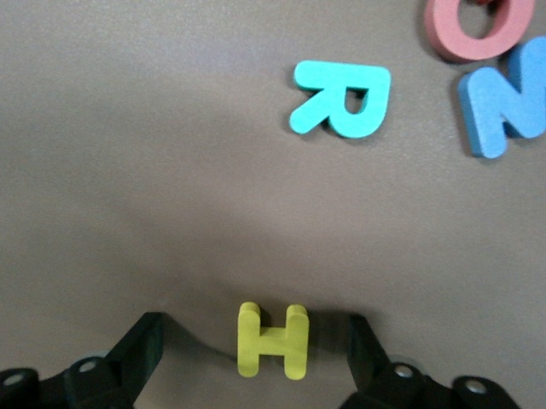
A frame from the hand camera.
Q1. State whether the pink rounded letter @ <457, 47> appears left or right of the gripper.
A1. Right.

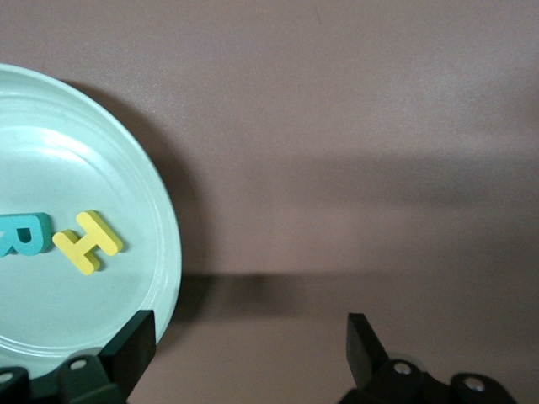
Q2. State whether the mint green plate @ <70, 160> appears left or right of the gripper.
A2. Left.

